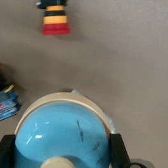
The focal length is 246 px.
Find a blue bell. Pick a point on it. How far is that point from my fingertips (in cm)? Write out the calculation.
Where the fingertips would meet: pixel (62, 144), depth ≈ 16.4 cm
Blue bell: pixel (61, 156), depth ≈ 12.5 cm
Forward = object depth − fingertip depth = 12.5 − 16.4 = -3.9 cm
Right of the fingertips ≈ 0.2 cm
Down from the fingertips ≈ -0.8 cm
Total distance = √(forward² + right² + down²) = √((-3.9)² + 0.2² + (-0.8)²) = 4.0 cm
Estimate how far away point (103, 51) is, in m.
0.343
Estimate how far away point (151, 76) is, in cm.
34.5
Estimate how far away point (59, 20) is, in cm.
31.0
